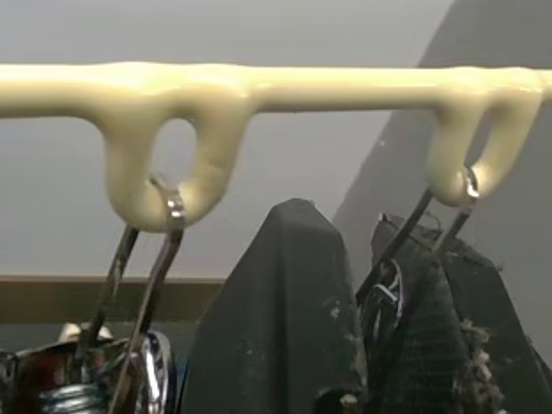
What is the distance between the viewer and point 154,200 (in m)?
0.084

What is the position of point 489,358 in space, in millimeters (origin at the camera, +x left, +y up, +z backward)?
(-21, -15, -69)

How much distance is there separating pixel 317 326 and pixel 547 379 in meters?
0.025

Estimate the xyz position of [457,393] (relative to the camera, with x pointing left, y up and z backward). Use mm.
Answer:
(-18, -18, -68)

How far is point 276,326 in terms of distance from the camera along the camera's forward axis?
6.9 centimetres

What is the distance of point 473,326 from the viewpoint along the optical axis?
0.073 metres

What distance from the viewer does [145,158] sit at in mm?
81

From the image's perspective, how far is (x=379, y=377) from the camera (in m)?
0.085

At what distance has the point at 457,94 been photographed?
0.295 ft

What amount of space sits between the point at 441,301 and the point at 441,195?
2.7cm

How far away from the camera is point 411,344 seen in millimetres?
79

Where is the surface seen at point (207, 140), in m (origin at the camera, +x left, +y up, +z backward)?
(0.008, 0.008, -0.083)

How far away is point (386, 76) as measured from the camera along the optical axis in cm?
8.7

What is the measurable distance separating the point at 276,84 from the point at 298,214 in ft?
0.056

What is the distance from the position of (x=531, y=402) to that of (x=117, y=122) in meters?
0.051

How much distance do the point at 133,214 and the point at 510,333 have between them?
0.045 meters

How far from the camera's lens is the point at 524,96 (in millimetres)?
94

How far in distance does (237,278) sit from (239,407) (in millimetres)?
21
